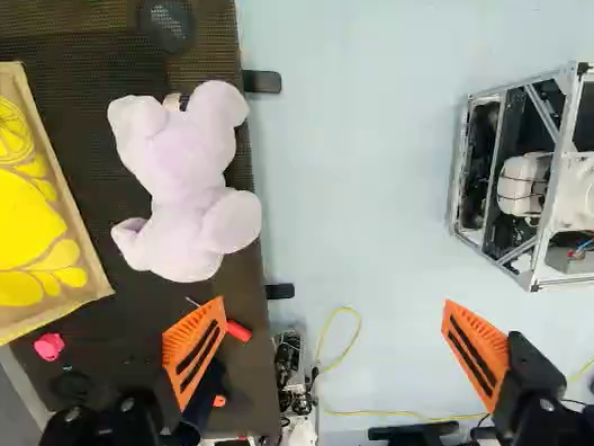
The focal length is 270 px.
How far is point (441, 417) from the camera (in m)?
1.720
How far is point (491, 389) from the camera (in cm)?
12.4
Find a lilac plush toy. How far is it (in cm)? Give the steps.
Pixel: (188, 181)
Edge pixels: (170, 98), (194, 282)
Span in the image = √((194 - 170)² + (282 - 98)²) = 186 px
True span ≈ 26.3 cm
Distance = focal length · true span / span in the image = 270 · 26.3 / 186 = 38.2 cm
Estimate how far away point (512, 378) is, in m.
0.113
